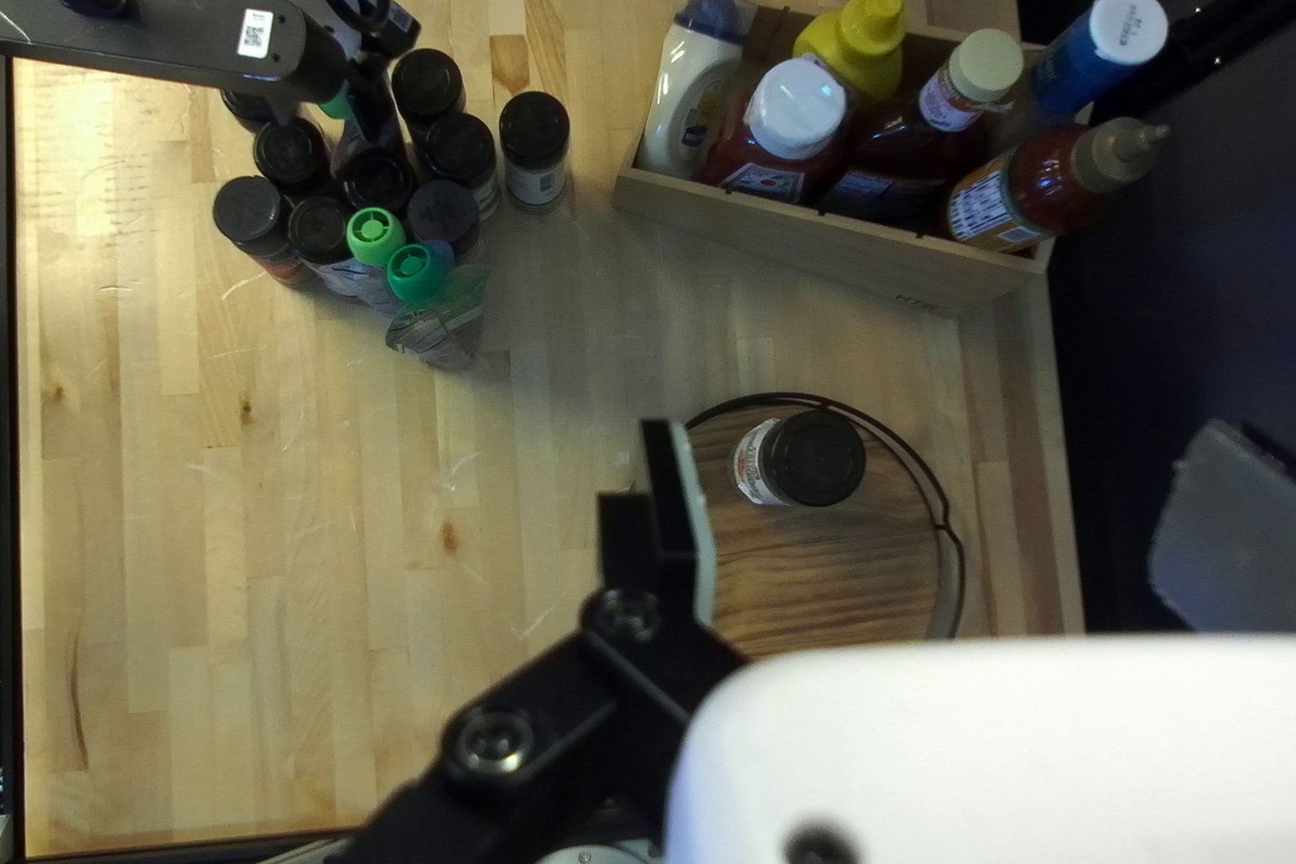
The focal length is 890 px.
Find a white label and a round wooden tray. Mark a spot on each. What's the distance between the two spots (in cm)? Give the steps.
White label: pixel (772, 184), depth: about 57.4 cm
Round wooden tray: pixel (829, 567), depth: about 62.0 cm
Gap in the image plane: about 26.0 cm
Depth gap = 62.0 - 57.4 = 4.6 cm
Total distance = sqrt(gap in the image plane^2 + depth gap^2) = sqrt(26.0^2 + 4.6^2) = 26.4 cm
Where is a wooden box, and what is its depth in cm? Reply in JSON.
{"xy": [923, 272], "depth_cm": 59.2}
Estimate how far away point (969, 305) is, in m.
0.624
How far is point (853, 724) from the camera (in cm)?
7.3
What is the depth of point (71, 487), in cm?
63.1
